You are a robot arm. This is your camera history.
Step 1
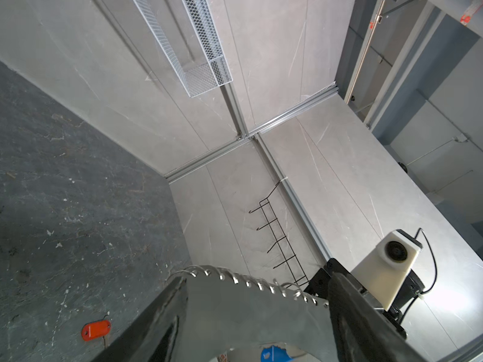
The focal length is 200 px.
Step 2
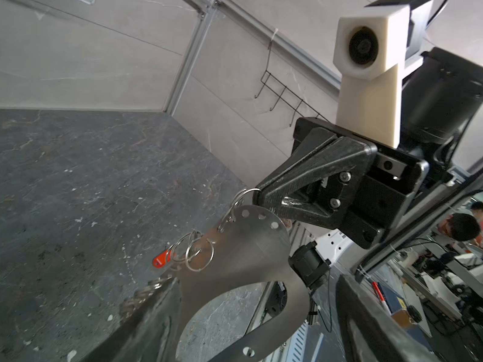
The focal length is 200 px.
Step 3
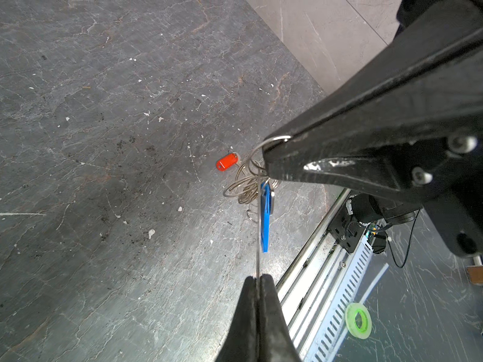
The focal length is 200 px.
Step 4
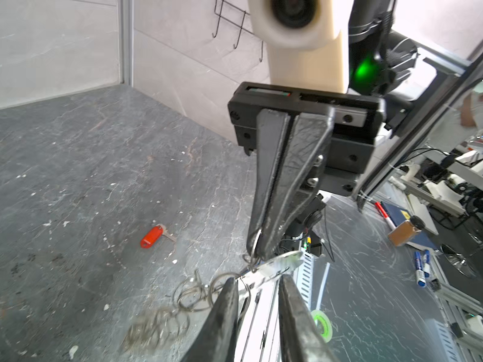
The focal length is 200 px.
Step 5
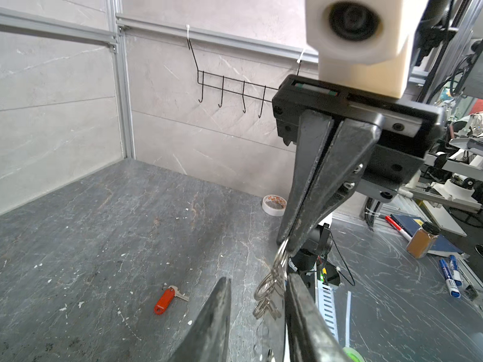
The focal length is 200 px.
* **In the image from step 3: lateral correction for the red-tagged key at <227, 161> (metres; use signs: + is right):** -0.06
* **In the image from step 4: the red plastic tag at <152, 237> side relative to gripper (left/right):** left
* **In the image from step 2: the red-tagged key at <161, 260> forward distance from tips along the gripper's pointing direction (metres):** 0.24
